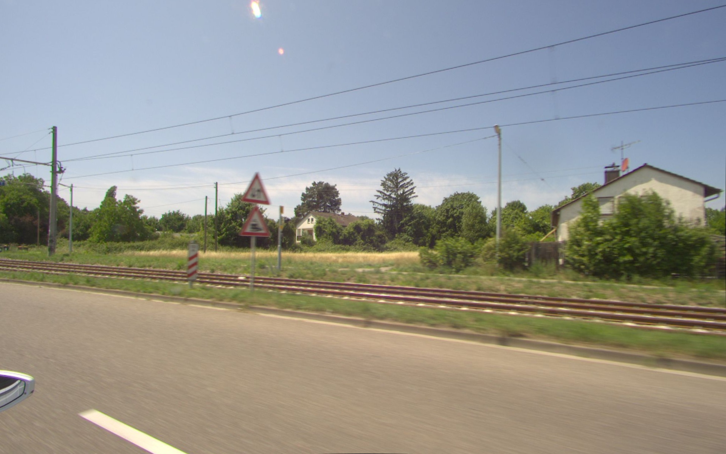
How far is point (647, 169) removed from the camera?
24.9 m

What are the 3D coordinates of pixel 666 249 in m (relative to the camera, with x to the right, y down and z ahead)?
(14.21, 0.72, 17.41)

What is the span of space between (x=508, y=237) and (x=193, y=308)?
1762 centimetres

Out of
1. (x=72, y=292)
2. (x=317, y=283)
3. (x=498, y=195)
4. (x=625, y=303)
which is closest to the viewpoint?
(x=72, y=292)

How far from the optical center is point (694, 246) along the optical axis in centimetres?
1726

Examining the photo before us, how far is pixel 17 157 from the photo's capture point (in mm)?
28768

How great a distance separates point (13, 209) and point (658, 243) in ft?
296

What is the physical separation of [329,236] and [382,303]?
6604 cm

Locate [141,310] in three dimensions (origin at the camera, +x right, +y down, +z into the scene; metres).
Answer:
(-4.68, 1.56, 7.85)

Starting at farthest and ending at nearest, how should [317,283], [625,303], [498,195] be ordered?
[498,195], [317,283], [625,303]

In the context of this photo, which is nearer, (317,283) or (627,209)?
(317,283)

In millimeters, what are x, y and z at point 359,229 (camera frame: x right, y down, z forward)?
(-902, -981, 77667)

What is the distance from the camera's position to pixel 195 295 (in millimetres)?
9032

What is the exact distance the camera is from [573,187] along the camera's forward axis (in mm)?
77342

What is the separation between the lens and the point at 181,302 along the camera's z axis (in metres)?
8.89

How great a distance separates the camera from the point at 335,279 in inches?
674

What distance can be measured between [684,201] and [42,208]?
92.6 m

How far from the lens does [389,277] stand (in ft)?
54.1

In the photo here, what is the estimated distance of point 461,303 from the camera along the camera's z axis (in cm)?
1066

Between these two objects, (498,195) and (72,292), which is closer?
(72,292)

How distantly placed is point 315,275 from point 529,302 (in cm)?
982

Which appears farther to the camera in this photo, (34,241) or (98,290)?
(34,241)

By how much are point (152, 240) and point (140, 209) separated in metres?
5.33
